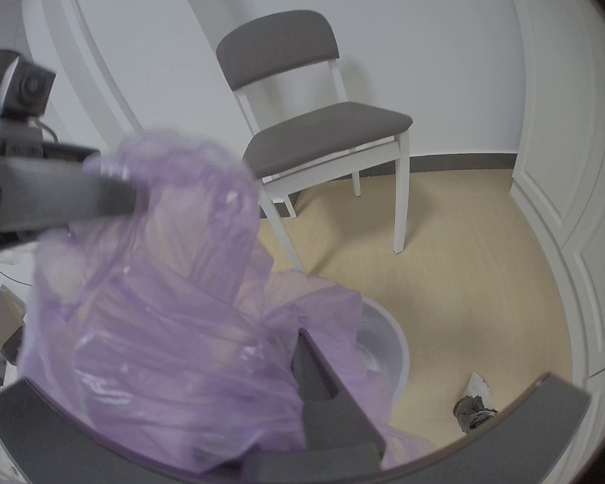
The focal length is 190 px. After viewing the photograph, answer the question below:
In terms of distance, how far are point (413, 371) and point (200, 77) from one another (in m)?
1.12

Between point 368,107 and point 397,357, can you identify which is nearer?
point 397,357

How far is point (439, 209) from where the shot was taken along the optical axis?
2.203 ft

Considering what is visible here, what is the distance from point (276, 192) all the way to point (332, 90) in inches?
25.23

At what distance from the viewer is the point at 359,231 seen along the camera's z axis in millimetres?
733

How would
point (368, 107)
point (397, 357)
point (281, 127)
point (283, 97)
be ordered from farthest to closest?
point (283, 97) > point (281, 127) > point (368, 107) > point (397, 357)

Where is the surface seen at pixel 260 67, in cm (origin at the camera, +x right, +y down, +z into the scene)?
(-12.2, -55.6, 45.3)

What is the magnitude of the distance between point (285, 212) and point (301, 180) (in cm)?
53.1

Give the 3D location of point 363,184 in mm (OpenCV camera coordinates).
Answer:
(315, -291, 930)

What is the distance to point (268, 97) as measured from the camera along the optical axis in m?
0.74

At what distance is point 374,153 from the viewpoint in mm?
369

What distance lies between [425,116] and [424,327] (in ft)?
2.72

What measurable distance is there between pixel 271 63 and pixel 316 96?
1.033 ft

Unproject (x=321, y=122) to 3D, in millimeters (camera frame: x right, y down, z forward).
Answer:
(53, -300, 429)

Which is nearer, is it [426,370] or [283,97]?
[426,370]

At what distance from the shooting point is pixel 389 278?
568 millimetres

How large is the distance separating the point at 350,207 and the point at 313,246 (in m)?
0.27

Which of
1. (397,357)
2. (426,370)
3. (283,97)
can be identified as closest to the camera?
(397,357)

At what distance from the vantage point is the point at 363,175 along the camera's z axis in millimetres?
959

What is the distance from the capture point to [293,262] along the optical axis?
22.45 inches

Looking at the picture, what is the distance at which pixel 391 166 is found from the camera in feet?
2.92

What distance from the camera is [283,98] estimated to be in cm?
73.9
